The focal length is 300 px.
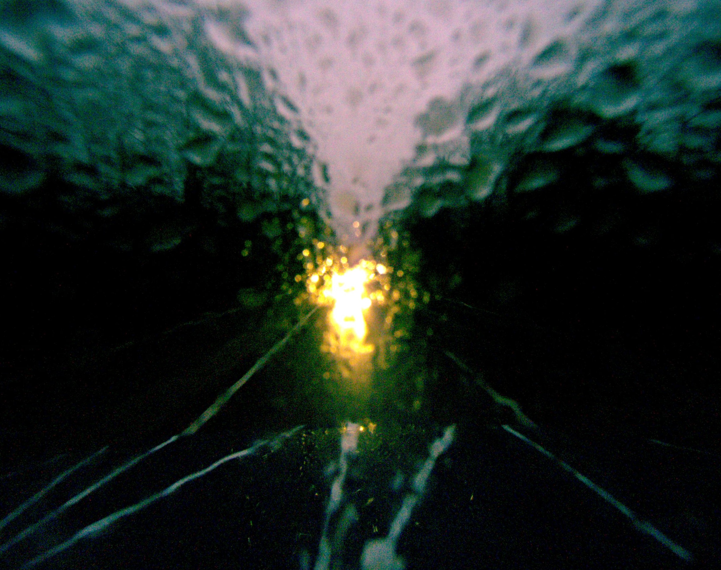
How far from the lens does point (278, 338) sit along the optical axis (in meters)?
7.61

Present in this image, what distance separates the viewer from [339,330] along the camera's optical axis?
8.46 meters

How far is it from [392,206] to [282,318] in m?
66.8

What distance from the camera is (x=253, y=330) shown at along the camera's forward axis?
30.4 ft

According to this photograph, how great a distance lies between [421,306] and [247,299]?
839 inches

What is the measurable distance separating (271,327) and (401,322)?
4115 mm

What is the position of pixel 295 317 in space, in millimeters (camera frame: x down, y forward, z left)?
(1263, 11493, 2546)

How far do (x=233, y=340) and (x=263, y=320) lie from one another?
11.1 feet

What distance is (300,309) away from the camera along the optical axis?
536 inches

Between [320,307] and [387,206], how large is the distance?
63.9 m

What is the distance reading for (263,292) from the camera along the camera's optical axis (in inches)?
1308

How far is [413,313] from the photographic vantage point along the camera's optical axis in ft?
35.3

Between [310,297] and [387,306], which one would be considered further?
[310,297]

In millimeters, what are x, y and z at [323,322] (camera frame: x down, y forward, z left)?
(1226, 9892, 1244)

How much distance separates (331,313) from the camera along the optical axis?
11874mm

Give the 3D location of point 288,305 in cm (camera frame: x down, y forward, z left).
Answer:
(109, 1562, 385)

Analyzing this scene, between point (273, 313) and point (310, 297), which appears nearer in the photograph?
point (273, 313)

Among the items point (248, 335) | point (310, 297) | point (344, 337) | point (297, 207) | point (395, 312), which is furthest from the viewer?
point (297, 207)

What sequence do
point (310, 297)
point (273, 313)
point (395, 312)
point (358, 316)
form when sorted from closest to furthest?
point (358, 316)
point (395, 312)
point (273, 313)
point (310, 297)

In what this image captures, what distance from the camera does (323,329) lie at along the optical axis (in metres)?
8.58

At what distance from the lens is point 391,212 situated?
76053mm

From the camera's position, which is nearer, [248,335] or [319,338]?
[319,338]

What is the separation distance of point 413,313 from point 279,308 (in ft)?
23.4
